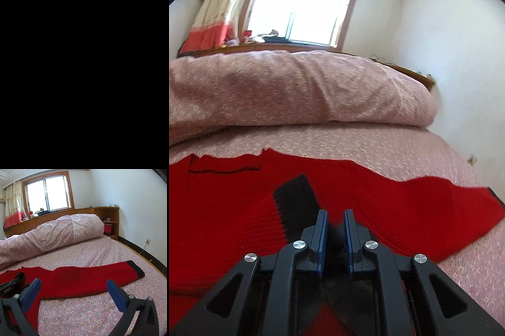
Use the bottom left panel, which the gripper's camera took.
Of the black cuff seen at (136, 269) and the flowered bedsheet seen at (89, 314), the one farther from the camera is the black cuff.
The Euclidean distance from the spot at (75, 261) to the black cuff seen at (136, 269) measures 28.4 centimeters.
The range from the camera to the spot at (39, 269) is 32.0 centimeters.
